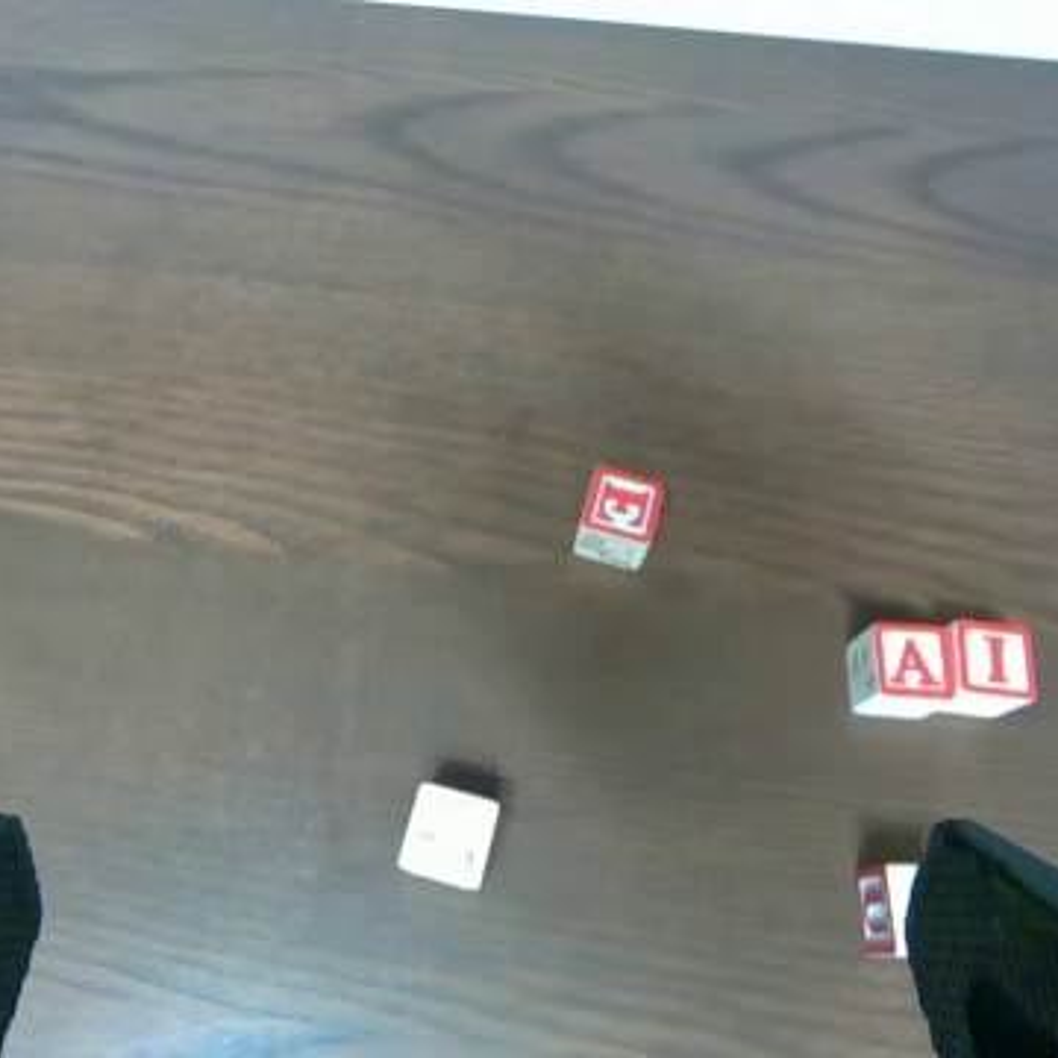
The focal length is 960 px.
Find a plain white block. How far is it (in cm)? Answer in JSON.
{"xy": [454, 818], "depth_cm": 34.6}
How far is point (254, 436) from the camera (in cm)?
44.0
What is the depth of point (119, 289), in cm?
47.2
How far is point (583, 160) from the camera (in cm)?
50.8
